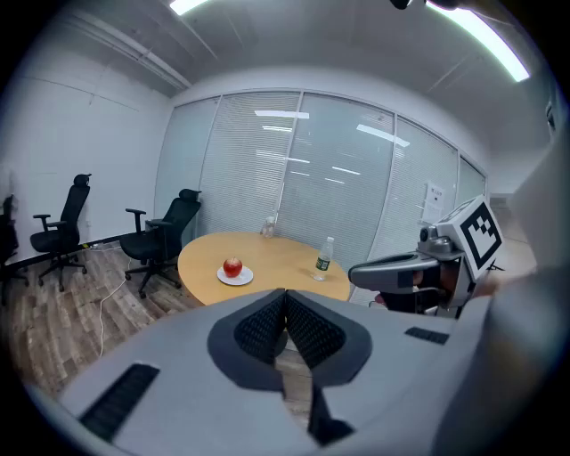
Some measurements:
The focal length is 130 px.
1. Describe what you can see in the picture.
Beyond my open gripper jaws there is a rounded wooden table holding a red apple on a white plate and clear bottles, with black office chairs to the left and another gripper device with a black-and-white marker to the right.
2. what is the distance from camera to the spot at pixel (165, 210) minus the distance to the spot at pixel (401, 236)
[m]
0.508 metres
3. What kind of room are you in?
I'm in an office-like room with a wood-look floor, black swivel chairs and glass partitions with blinds.
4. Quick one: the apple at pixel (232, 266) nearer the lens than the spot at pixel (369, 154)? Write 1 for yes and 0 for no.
1
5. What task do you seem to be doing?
It looks like a two-gripper tabletop task is about to start, perhaps handling the items on the table, but nothing is being held in my jaws yet.
